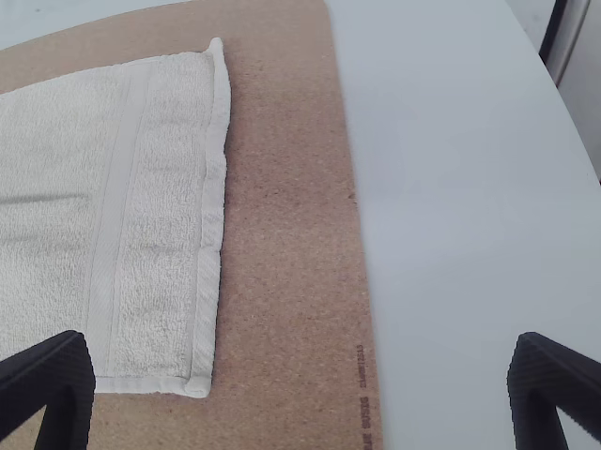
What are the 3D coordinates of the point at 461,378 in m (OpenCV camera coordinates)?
(0.084, 0.077, 0.261)

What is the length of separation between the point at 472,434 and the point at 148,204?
238 millimetres

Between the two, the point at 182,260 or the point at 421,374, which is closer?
the point at 421,374

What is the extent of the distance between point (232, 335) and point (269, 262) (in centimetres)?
4.9

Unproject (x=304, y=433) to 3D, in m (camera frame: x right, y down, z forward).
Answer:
(-0.001, 0.101, 0.249)

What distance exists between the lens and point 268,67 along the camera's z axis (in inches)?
14.79

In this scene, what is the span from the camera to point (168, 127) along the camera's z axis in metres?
0.348

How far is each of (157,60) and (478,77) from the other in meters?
0.258

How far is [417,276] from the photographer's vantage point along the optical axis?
29.2 cm

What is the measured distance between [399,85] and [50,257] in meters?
0.275

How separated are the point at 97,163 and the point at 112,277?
95 millimetres

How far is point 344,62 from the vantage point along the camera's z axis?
14.89 inches

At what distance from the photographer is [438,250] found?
0.299 m

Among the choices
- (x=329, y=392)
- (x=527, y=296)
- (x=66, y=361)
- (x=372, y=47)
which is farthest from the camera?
(x=372, y=47)

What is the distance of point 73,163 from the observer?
340 mm

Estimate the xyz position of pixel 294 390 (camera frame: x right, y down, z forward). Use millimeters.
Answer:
(-7, 80, 261)

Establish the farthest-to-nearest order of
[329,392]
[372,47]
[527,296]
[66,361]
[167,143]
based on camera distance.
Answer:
[372,47] → [167,143] → [527,296] → [329,392] → [66,361]

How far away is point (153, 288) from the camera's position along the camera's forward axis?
0.947ft

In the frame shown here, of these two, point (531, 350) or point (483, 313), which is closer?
point (531, 350)

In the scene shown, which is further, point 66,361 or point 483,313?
point 483,313

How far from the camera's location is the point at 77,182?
33.0cm

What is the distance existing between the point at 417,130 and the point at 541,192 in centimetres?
9.7

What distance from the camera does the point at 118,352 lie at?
26.9cm
